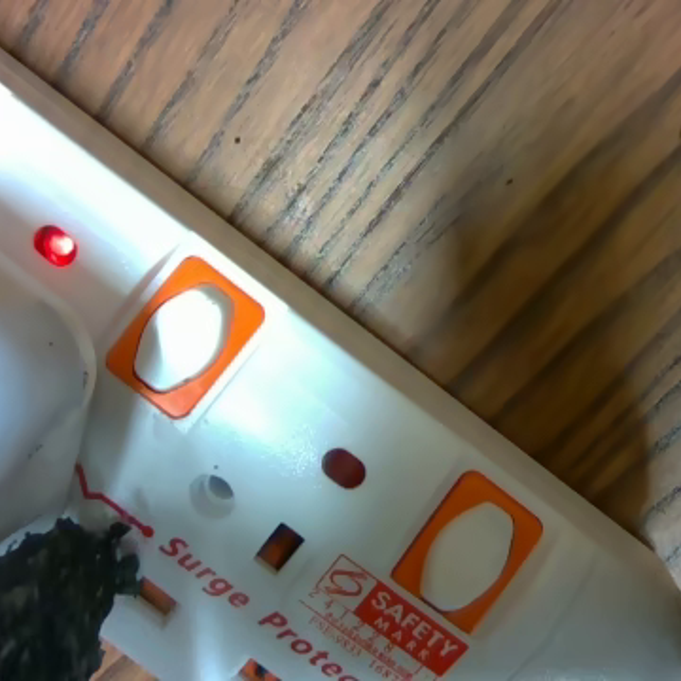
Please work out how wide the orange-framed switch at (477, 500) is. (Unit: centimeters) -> 1.6 centimetres
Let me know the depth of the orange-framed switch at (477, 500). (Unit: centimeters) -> 9.6 centimetres
